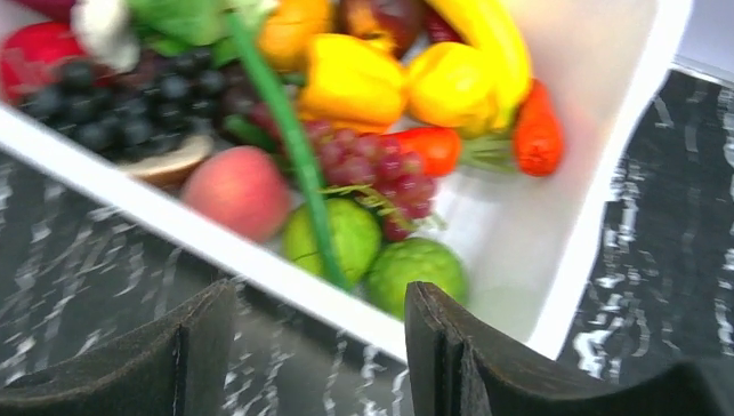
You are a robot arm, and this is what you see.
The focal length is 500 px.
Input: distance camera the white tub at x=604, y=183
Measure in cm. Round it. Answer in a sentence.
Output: Seen from the camera, the white tub at x=604, y=183 lies at a depth of 29 centimetres.
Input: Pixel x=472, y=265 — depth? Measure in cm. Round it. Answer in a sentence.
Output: From the lens, pixel x=472, y=265 is about 39 centimetres away.
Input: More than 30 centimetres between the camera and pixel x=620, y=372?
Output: Yes
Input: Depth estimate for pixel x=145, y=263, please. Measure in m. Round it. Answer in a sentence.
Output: Pixel x=145, y=263 sits 0.37 metres from the camera.
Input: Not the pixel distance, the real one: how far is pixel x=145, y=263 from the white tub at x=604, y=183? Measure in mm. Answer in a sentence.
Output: Measured in 3D, the distance from pixel x=145, y=263 to the white tub at x=604, y=183 is 318 millimetres.
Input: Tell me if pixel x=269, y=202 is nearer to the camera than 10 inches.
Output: No
